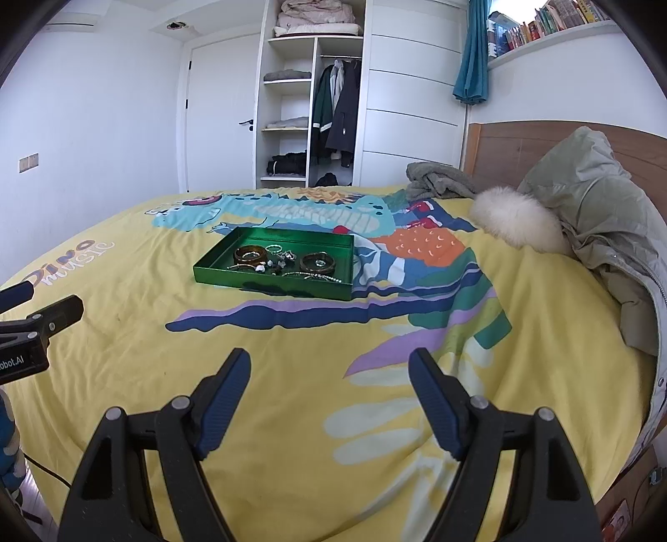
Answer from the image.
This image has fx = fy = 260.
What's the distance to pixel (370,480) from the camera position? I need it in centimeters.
17.6 cm.
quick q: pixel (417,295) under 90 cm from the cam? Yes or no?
Yes.
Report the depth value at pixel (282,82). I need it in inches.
55.2 in.
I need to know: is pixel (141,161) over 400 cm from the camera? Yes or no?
No.
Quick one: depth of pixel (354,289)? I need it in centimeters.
46.0 cm.
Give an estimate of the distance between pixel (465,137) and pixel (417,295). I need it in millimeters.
1571 mm.
